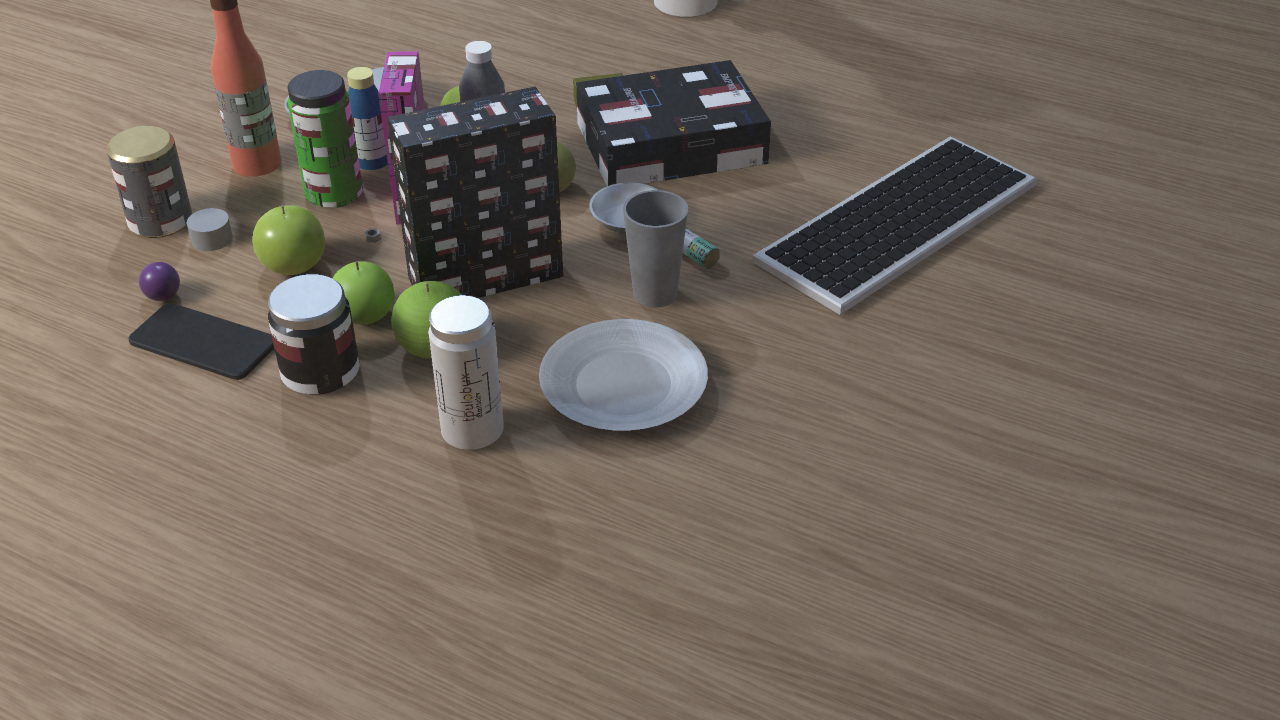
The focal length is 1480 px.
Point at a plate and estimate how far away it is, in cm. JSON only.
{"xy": [623, 374], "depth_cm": 151.9}
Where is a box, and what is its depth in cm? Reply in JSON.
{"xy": [672, 123], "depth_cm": 177.7}
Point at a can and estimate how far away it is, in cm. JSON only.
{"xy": [149, 181], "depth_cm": 165.7}
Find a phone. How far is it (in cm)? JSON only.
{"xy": [203, 341], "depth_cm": 155.6}
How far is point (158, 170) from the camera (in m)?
1.655
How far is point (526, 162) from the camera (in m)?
1.535
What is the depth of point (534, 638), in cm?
126.7
